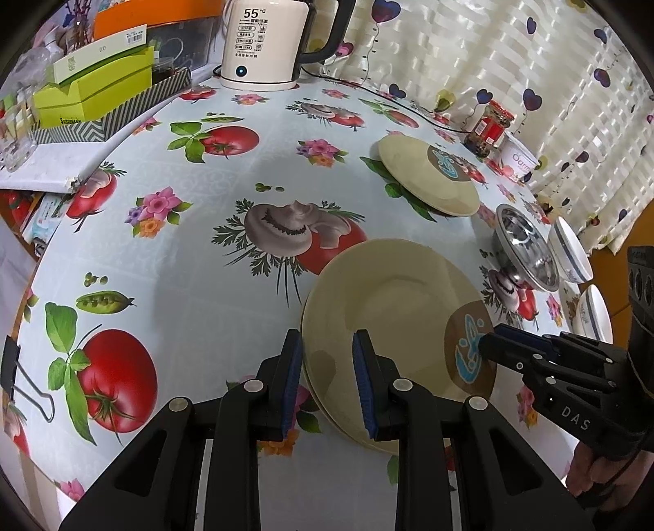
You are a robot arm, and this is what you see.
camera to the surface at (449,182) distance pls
286 mm
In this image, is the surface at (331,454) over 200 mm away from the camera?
no
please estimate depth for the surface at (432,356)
151 mm
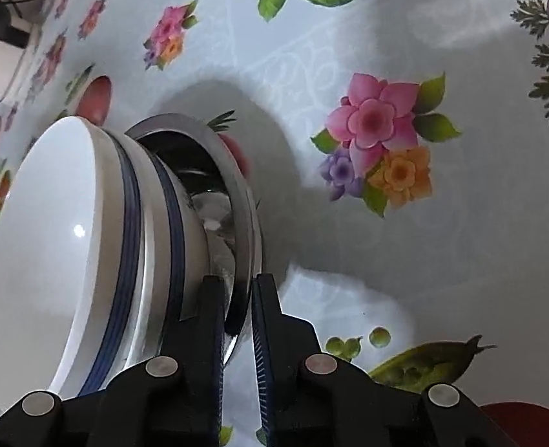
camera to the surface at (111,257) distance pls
91 mm
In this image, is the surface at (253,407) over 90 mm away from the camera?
yes
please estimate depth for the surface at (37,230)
148 mm
